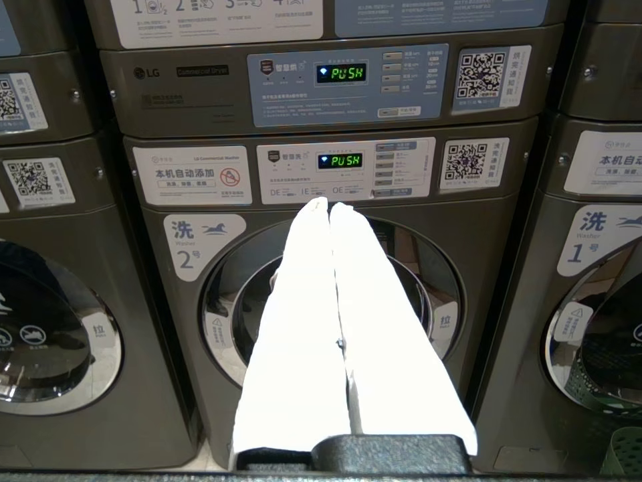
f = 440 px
I'm wondering how far point (34,70) is from point (53,50). Give it in cm.
=> 4.1cm.
Based on this photo, what's the distance between point (483,324) and point (391,236) in cm?
=> 33.5cm.
Relative to the camera, is point (391,236) nearer than point (53,50)? True or false?
=> False.
what's the real distance point (110,71) to point (11,458)
Give it in cm.
=> 116.2cm.
